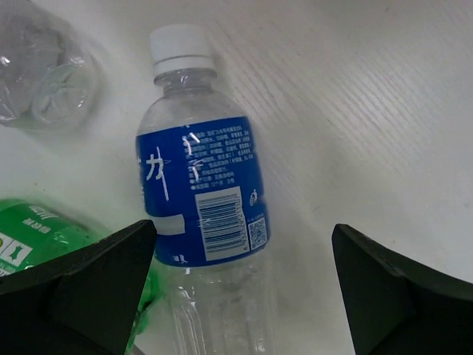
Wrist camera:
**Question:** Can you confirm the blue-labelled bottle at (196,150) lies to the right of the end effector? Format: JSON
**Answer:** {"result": false}

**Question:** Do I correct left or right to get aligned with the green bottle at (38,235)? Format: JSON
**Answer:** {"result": "left"}

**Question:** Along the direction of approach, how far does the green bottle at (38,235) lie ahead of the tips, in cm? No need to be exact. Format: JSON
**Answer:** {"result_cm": 1}

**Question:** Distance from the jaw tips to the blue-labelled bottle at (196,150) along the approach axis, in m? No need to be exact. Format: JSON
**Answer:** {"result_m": 0.02}

